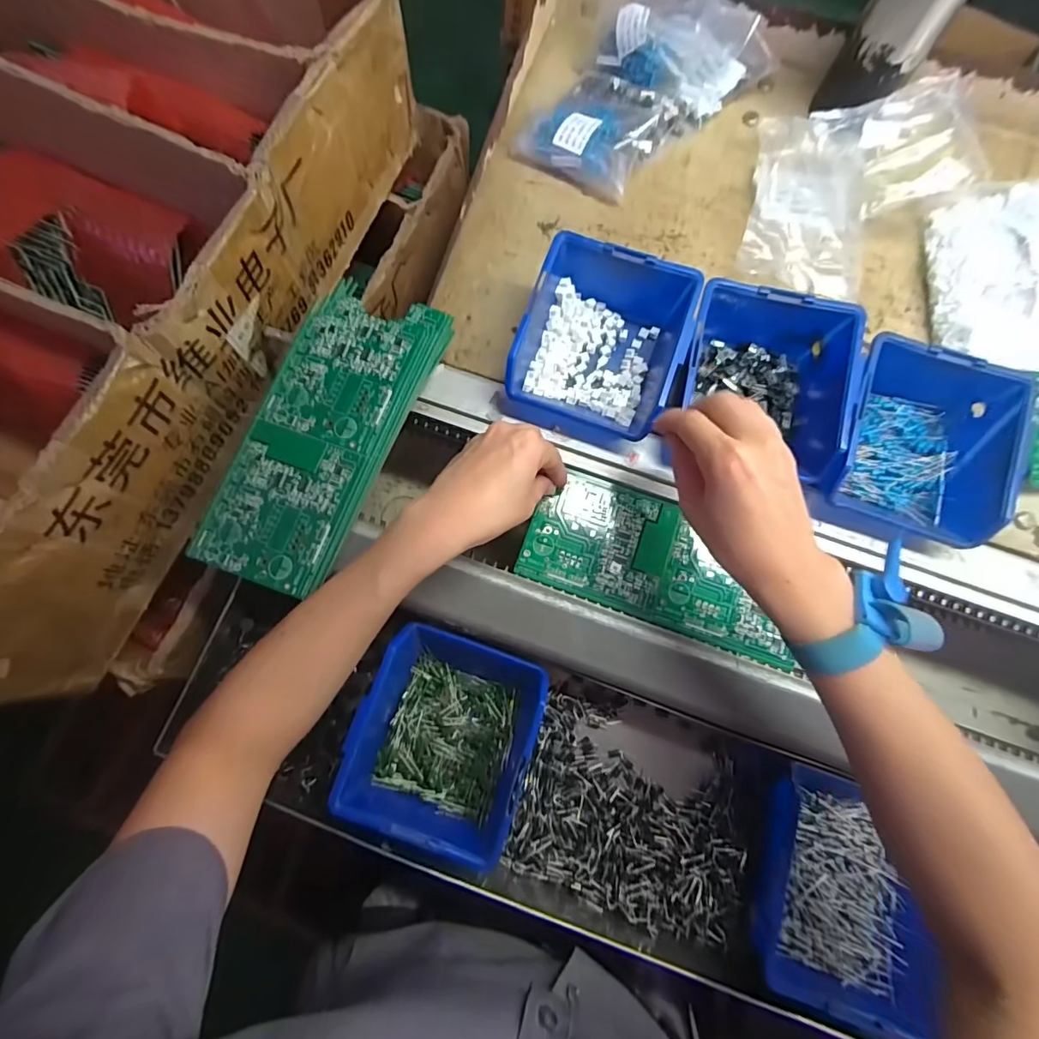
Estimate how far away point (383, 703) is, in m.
0.327
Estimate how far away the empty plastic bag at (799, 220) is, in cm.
43.3
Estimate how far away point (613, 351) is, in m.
0.352
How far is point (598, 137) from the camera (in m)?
0.421
